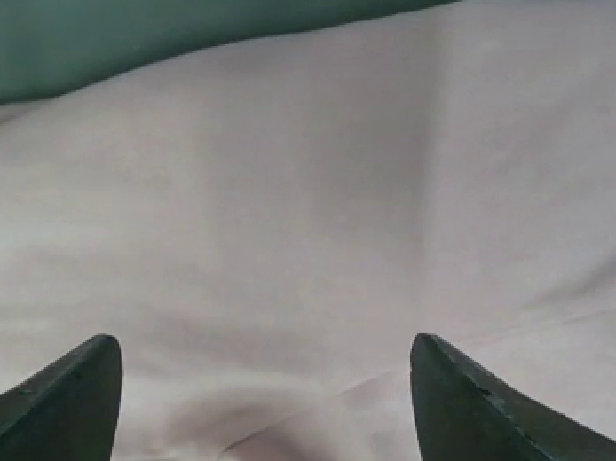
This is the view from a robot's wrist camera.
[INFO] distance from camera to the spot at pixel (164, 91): 7.8 inches
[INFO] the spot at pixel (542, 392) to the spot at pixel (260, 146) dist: 4.6 inches
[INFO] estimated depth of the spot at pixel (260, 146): 7.9 inches
